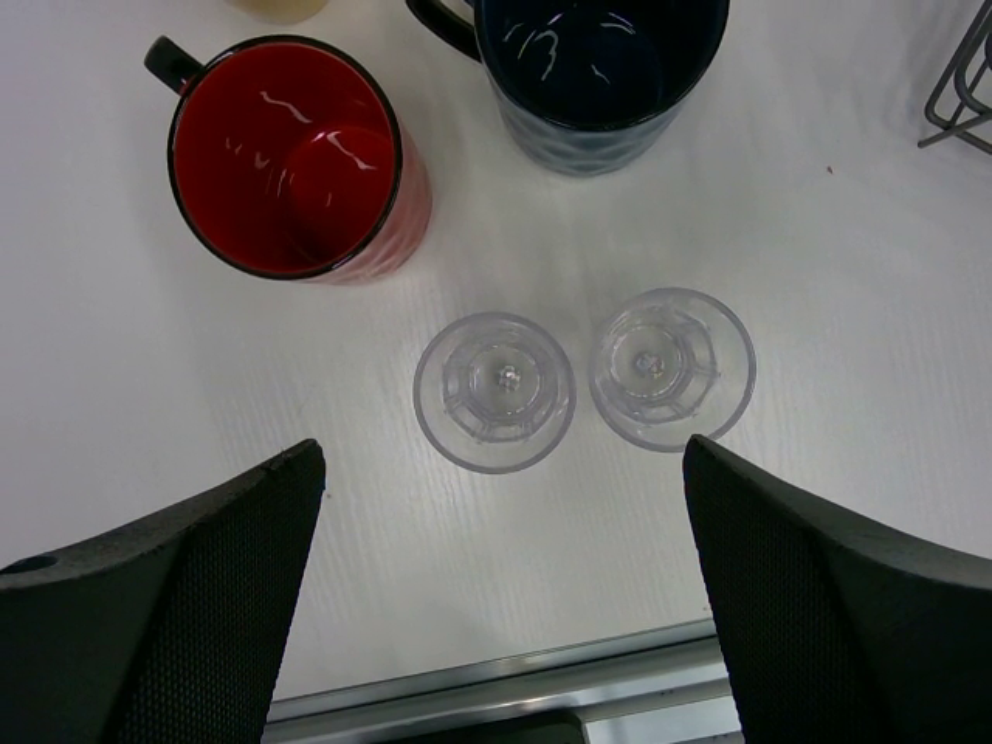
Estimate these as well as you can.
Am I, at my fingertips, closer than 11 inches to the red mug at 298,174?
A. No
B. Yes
B
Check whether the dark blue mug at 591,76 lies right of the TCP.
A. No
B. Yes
B
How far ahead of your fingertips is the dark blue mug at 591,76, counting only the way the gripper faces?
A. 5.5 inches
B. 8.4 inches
B
